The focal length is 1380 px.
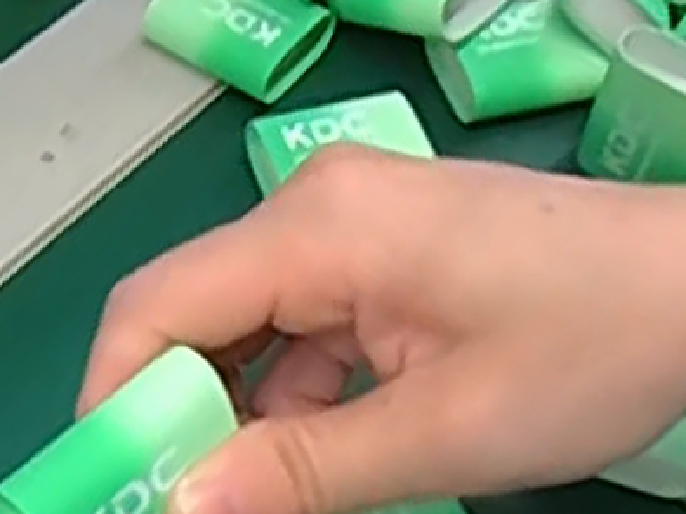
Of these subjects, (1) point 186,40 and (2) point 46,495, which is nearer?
(2) point 46,495

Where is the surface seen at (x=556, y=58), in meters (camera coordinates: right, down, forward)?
(0.057, -0.054, 0.384)

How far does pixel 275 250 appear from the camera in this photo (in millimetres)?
234

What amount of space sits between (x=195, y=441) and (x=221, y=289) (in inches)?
1.05

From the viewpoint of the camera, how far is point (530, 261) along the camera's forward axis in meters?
0.233

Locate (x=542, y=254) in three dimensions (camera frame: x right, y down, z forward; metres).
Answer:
(0.033, 0.000, 0.234)

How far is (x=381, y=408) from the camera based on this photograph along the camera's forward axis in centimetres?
23.6

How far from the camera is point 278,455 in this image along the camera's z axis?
0.770 feet

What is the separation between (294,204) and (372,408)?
0.123 ft

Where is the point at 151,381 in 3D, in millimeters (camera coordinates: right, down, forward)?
(-33, 21, 232)

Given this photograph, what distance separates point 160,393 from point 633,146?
0.176m

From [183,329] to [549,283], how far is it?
0.204 feet

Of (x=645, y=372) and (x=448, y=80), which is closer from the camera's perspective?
(x=645, y=372)

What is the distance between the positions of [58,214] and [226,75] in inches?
2.48

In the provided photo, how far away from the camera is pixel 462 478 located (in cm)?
23.2

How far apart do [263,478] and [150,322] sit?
0.033 m

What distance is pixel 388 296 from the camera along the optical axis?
235 mm

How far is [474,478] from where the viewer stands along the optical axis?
23.2 cm

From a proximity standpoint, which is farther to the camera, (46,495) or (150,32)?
(150,32)

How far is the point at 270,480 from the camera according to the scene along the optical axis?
0.766 ft

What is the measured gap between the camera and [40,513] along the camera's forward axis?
8.55 inches
